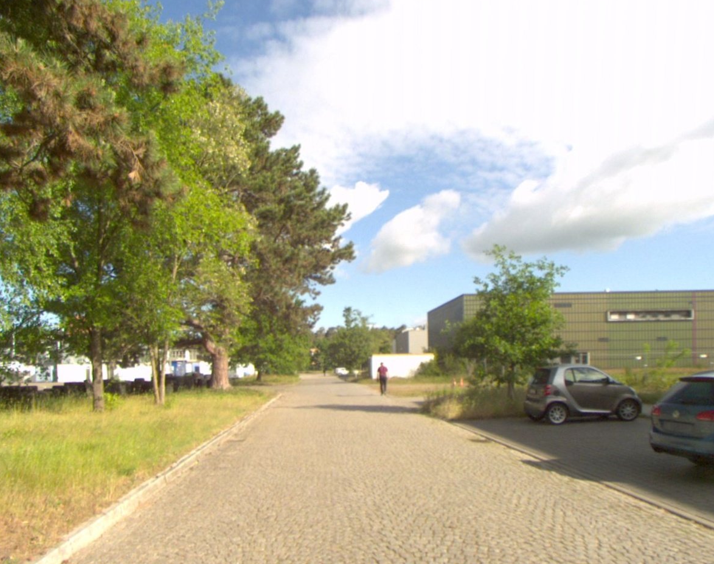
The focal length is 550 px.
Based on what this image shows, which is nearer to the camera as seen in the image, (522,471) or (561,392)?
(522,471)

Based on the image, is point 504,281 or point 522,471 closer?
point 522,471

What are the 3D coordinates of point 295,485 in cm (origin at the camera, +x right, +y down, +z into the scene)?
(-88, 289, 747)

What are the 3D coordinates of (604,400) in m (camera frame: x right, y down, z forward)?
(6.32, 3.09, 14.37)

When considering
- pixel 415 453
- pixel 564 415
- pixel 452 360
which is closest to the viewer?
pixel 415 453

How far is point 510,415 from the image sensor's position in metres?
16.5

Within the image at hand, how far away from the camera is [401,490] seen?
709 centimetres

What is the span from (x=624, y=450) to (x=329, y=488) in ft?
21.3

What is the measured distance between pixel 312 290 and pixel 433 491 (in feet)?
80.3

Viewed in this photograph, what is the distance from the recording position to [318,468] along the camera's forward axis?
8.74m

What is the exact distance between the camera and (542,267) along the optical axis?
18.2 m

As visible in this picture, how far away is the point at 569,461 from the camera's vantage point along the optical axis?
32.1 feet

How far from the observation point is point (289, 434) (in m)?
13.7

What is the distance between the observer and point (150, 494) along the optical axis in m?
6.84

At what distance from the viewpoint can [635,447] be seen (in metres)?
11.2

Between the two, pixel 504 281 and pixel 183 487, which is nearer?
pixel 183 487

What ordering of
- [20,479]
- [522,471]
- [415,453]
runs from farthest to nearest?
[415,453]
[522,471]
[20,479]

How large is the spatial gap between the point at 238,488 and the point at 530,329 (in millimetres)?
13361

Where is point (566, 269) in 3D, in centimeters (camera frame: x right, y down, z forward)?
(652, -28, 1822)

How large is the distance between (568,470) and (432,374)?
4574cm

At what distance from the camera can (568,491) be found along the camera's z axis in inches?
289

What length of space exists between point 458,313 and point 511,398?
56672mm

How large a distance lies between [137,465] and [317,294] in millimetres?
23446
